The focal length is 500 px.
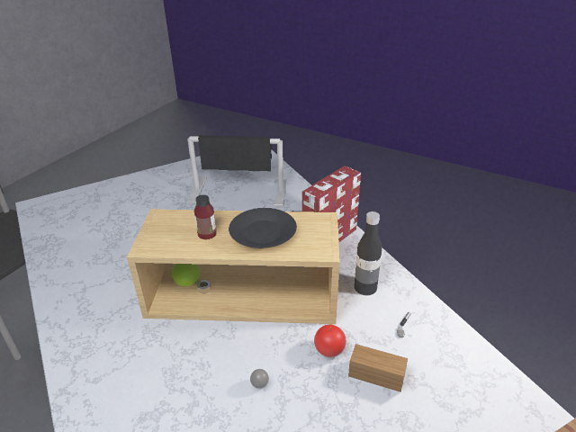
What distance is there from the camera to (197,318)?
1.207 metres

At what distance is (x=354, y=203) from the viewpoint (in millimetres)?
1426

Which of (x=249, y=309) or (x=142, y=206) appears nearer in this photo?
(x=249, y=309)

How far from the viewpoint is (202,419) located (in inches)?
39.04

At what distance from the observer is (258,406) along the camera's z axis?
3.329ft

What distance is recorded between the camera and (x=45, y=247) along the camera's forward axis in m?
1.454

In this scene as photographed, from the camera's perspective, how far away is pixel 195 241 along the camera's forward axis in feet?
3.763

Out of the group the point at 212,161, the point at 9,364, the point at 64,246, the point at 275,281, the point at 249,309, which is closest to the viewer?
the point at 249,309

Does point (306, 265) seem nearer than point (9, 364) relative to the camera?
Yes

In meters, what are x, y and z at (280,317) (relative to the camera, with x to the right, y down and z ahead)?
(-0.018, 0.244, 1.194)

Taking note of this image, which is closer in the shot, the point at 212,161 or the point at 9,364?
the point at 212,161

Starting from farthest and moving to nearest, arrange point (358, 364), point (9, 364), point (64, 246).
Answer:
point (9, 364), point (64, 246), point (358, 364)

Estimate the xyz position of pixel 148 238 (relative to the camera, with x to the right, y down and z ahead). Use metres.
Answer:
(-0.327, 0.054, 1.158)

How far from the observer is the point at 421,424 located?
97.7 cm

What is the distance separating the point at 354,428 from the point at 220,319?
41.2 cm

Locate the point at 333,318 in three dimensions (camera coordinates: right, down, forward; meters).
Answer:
(0.108, 0.244, 1.181)

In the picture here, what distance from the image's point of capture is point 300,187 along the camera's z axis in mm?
1703

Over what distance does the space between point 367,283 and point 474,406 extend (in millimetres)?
370

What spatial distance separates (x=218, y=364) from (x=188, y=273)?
255 mm

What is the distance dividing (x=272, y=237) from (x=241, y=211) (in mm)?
136

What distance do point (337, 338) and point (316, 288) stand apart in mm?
213

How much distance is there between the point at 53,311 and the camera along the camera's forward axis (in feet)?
4.069

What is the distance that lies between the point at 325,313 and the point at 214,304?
275 mm
